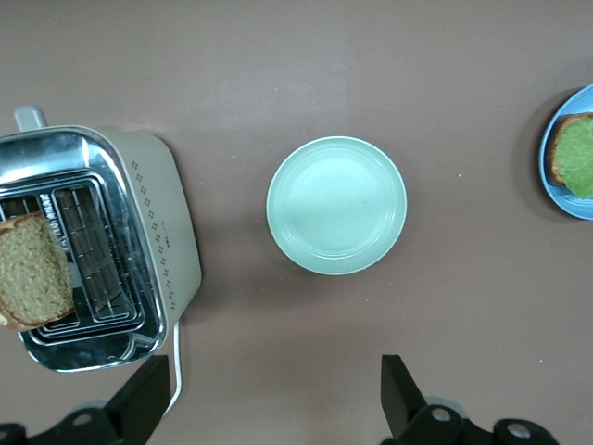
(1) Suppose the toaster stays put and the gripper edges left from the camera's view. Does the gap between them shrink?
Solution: yes
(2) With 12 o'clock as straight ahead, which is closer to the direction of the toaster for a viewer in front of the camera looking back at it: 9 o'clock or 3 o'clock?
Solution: 3 o'clock
